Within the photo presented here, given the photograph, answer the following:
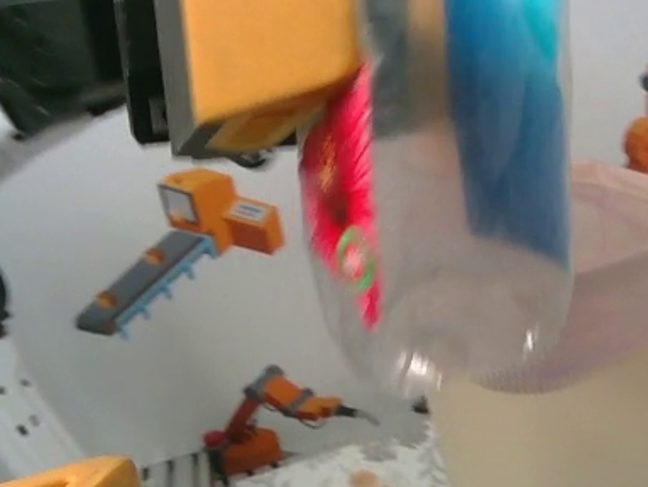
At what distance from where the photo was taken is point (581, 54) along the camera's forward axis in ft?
2.527

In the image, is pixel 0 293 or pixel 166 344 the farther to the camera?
pixel 166 344

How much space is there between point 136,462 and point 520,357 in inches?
30.72

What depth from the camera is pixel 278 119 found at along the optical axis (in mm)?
143

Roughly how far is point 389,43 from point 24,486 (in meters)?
0.086

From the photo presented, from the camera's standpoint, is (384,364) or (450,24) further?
(384,364)

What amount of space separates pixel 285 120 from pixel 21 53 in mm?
183

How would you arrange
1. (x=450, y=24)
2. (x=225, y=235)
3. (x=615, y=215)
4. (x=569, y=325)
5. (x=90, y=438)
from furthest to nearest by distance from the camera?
(x=90, y=438)
(x=225, y=235)
(x=615, y=215)
(x=569, y=325)
(x=450, y=24)

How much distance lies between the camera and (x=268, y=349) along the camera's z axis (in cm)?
82.1

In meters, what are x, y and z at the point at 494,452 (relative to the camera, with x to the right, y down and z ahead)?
(0.146, 0.178, 0.554)

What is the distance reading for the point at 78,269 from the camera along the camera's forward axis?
2.435ft

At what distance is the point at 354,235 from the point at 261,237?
64.4cm

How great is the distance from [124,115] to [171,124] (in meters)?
0.569

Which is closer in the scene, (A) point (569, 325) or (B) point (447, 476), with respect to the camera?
(A) point (569, 325)

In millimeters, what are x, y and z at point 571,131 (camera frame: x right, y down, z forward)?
(308, -141, 803)

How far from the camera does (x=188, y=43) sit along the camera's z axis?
0.136 m

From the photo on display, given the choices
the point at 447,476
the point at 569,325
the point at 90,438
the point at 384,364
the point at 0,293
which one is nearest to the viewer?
the point at 384,364

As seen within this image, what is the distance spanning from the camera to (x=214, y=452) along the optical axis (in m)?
0.852

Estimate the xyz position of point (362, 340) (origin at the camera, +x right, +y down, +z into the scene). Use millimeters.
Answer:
(8, 20, 139)

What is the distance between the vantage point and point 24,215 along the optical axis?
0.712 meters

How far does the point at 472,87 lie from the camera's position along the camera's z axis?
12.0 centimetres

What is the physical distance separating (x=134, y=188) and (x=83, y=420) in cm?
28.5

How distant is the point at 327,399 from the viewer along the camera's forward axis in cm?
86.2
